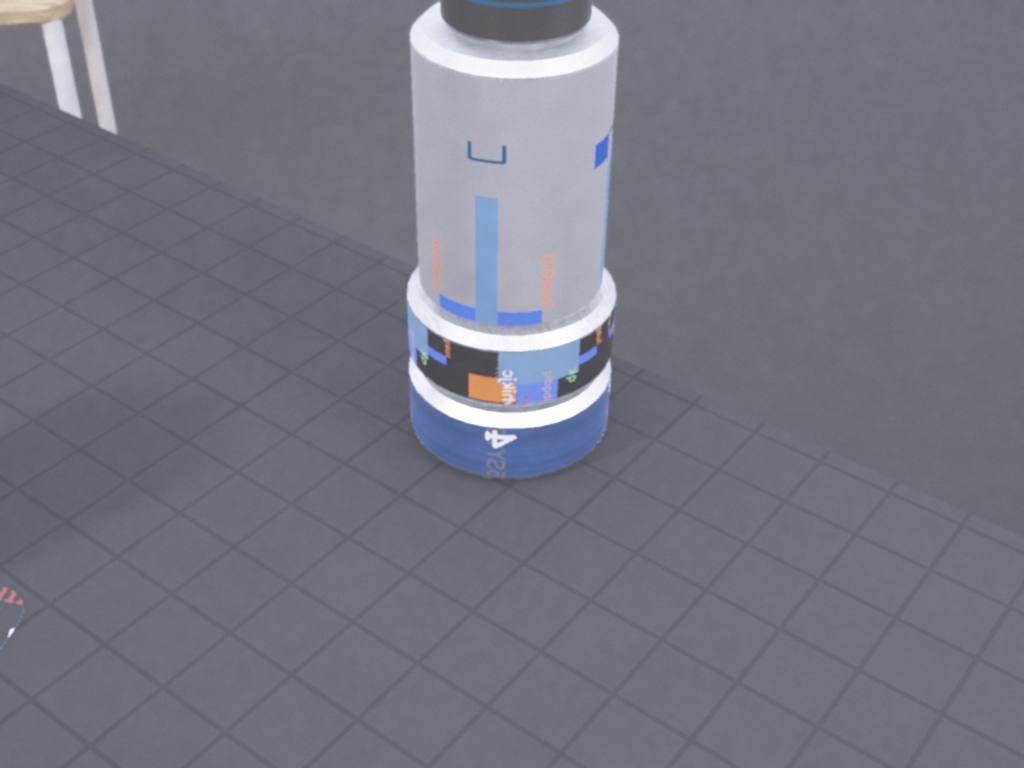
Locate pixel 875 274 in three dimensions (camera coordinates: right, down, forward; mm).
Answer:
(603, -182, 2184)

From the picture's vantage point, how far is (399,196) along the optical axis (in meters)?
2.368

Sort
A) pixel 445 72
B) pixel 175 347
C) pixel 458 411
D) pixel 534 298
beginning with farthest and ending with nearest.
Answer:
pixel 175 347, pixel 458 411, pixel 534 298, pixel 445 72

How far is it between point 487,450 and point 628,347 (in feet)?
4.908

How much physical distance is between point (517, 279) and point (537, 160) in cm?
4.9

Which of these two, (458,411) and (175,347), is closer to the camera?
(458,411)

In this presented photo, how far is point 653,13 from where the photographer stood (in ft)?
10.023

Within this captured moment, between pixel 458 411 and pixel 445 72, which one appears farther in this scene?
pixel 458 411

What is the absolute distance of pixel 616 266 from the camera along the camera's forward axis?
2193 millimetres

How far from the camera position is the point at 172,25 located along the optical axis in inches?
116.71

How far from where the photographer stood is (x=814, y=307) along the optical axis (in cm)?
210.4

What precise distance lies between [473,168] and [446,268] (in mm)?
48

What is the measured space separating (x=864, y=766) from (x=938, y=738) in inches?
1.17

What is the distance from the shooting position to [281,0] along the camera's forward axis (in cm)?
308.9

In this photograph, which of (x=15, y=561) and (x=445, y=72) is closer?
(x=445, y=72)

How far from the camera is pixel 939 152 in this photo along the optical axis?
2.528 m

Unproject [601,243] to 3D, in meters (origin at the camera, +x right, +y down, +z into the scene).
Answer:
(0.034, -0.054, 0.506)

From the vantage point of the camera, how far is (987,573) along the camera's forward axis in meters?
0.505

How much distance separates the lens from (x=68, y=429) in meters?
0.566

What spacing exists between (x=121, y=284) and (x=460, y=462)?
22.4cm

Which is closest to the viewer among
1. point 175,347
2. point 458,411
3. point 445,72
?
point 445,72

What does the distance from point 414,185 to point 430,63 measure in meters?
1.972

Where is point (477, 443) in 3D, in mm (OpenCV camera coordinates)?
(-14, 24, 529)
